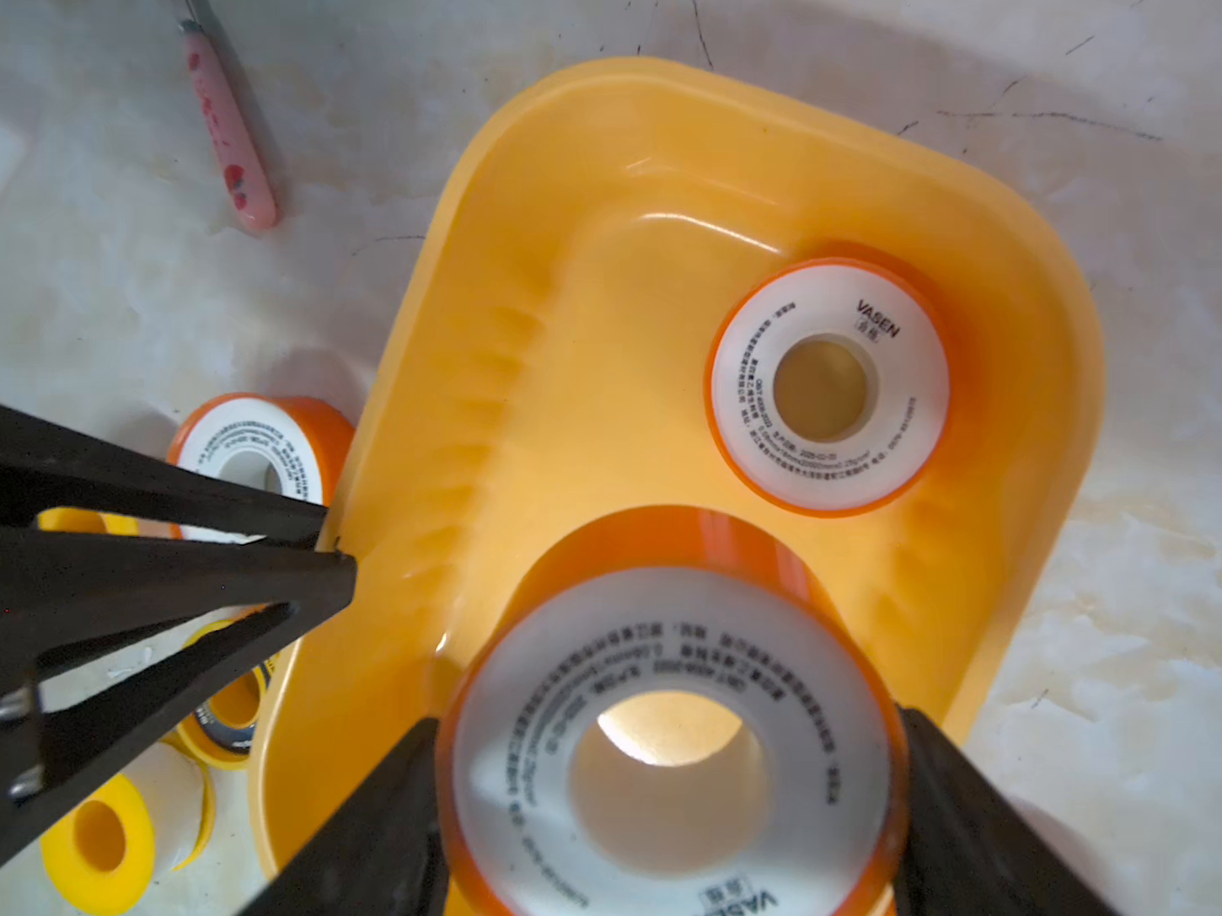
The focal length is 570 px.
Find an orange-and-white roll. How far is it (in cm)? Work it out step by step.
Location: (569, 713)
Edge pixels: (442, 726), (901, 726)
Apparent size = 901 - 442 = 459 px
Real size ≈ 6.0 cm
Depth = focal length * real size / apparent size = 570 * 6.0 / 459 = 7.5 cm
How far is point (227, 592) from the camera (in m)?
0.128
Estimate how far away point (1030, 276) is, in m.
0.130
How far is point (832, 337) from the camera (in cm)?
18.0
